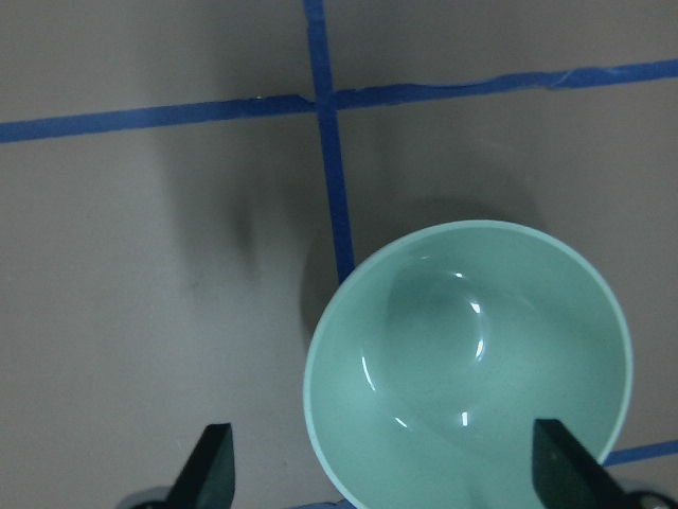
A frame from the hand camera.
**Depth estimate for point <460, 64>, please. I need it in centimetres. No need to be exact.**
23 cm

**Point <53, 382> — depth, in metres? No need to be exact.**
0.24 m

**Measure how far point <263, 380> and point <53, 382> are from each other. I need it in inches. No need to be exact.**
4 in

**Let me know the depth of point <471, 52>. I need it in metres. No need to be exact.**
0.23 m

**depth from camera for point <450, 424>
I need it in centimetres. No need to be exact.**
26 cm

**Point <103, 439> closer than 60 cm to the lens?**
Yes

